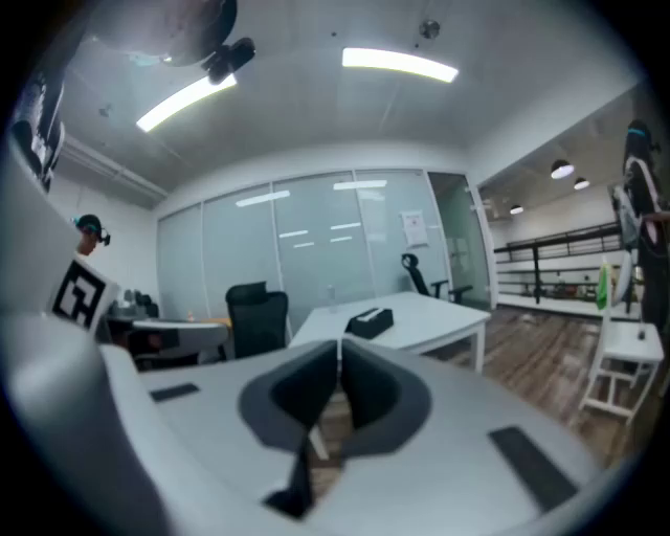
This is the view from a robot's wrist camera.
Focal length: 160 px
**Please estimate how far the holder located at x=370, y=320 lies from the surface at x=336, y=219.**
Approximately 1427 mm.

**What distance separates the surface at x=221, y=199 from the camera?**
Approximately 1811 mm.

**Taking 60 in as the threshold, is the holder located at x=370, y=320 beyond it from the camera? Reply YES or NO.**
NO.

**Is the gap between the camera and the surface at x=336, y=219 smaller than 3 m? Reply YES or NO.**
YES.

